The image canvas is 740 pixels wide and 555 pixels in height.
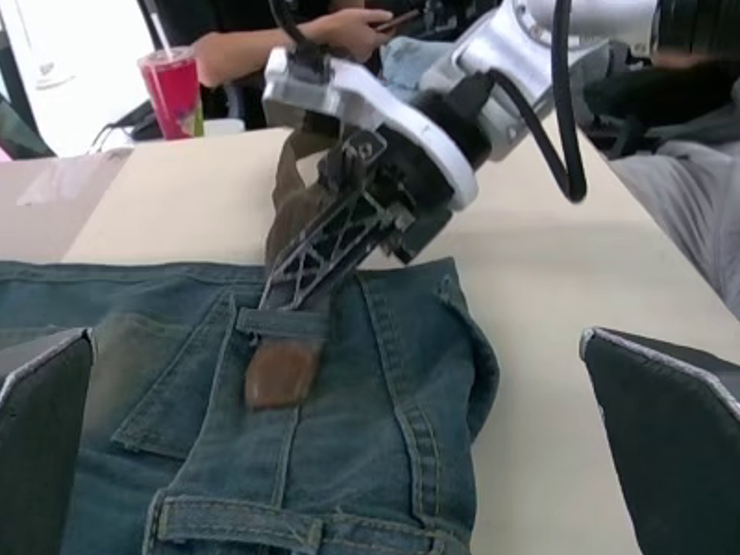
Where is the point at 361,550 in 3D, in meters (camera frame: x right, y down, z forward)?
(-0.003, 0.085, 0.225)

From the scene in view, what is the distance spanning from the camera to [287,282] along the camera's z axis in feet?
1.191

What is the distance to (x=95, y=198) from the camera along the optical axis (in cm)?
59.4

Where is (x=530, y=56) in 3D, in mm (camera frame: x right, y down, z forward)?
(72, -101, 346)

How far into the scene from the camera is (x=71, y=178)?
0.641 m

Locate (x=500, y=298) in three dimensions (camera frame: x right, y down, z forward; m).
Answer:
(0.068, 0.011, 0.396)

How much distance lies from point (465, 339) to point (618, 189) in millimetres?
214

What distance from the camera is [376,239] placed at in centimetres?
35.7

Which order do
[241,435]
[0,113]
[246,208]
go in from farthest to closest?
1. [0,113]
2. [246,208]
3. [241,435]

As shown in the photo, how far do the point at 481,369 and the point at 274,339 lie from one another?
9.7 centimetres

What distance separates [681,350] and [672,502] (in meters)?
0.018

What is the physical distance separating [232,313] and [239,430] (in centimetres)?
10.1

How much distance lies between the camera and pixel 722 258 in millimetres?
849

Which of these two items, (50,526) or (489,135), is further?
(489,135)

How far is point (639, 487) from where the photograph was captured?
92mm

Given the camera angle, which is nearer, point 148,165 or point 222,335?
point 222,335

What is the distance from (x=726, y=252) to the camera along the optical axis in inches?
33.31

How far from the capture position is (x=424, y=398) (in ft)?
0.987

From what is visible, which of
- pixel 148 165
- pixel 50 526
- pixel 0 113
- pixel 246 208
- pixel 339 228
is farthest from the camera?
pixel 0 113

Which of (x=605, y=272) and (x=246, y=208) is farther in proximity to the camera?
(x=246, y=208)

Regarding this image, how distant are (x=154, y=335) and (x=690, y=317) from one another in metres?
0.266

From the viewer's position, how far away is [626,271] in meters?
0.407

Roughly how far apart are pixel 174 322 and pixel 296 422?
12.3 centimetres
